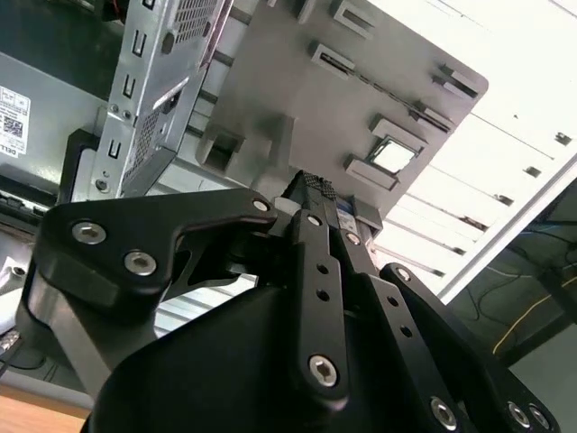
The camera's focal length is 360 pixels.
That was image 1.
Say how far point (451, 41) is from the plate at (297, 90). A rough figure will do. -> 0.14 meters
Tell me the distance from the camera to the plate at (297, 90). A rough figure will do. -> 0.34 meters
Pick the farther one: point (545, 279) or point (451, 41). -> point (545, 279)
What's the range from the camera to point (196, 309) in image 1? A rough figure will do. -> 0.51 meters
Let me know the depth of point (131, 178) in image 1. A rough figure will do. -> 0.29 meters
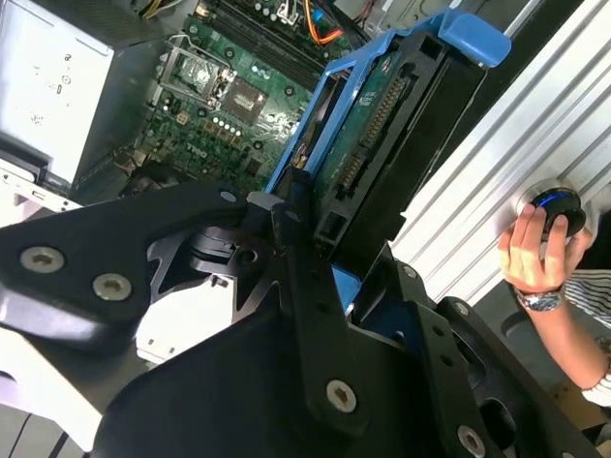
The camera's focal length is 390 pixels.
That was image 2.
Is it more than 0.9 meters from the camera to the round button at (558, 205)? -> nope
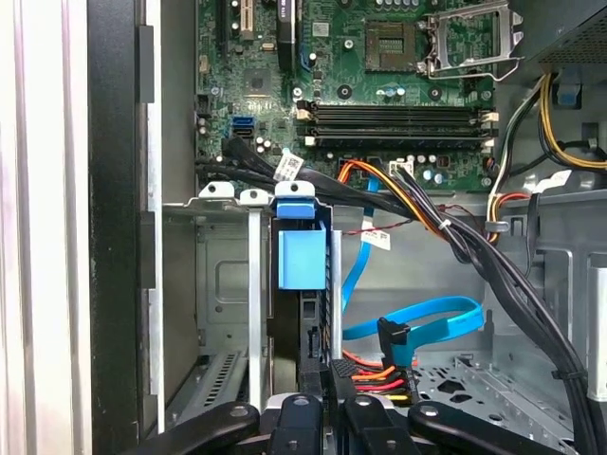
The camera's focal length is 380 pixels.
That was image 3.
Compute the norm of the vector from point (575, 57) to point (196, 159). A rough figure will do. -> 0.29 meters
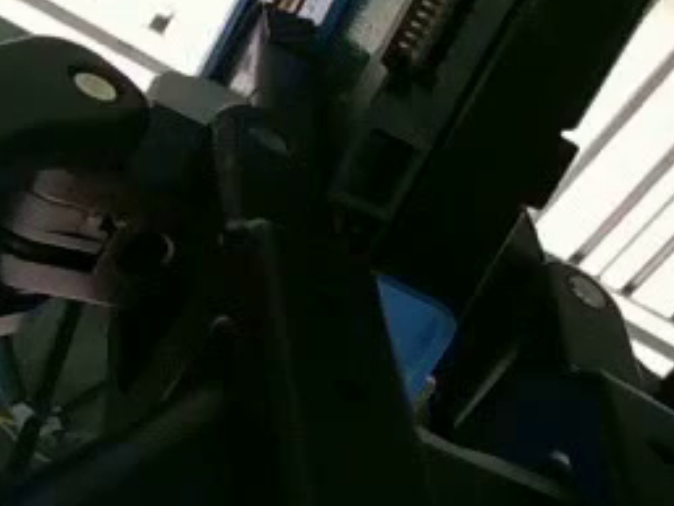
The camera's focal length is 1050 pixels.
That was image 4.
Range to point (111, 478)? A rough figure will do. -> 0.07 meters
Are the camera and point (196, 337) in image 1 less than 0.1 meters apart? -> yep
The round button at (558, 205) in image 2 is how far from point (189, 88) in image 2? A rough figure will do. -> 0.46 meters
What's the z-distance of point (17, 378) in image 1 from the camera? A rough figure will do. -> 0.91 meters
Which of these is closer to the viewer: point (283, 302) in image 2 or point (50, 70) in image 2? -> point (283, 302) in image 2
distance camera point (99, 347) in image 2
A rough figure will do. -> 0.06 meters
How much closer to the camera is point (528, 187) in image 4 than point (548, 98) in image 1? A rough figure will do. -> 0.21 meters
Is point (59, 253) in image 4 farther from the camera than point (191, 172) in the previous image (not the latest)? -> nope
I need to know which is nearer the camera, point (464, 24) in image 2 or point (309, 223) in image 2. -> point (464, 24) in image 2
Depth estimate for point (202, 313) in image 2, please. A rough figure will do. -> 0.64 meters
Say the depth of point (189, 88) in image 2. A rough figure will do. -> 0.43 meters
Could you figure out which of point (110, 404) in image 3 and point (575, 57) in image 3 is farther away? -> point (575, 57) in image 3
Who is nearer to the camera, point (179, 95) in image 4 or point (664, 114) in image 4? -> point (179, 95) in image 4
